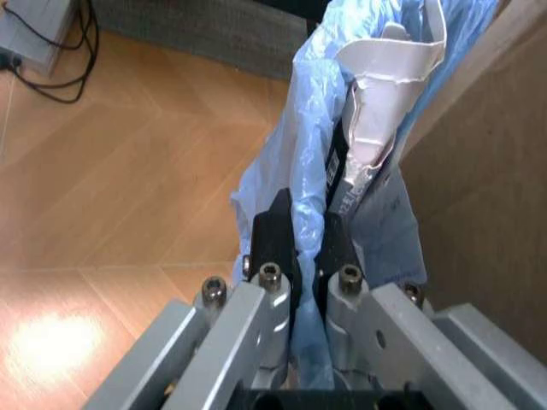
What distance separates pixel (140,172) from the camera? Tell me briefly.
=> The distance from the camera to pixel (140,172) is 895 mm.
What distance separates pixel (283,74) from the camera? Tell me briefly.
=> The distance from the camera to pixel (283,74) is 1206 mm.
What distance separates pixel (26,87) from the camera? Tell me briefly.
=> The distance from the camera to pixel (26,87) is 825 mm.
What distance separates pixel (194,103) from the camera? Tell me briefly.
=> The distance from the camera to pixel (194,103) is 1037 mm.
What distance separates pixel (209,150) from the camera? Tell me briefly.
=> The distance from the camera to pixel (209,150) is 1014 mm.
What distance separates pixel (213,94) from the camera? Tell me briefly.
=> The distance from the camera to pixel (213,94) is 1081 mm.
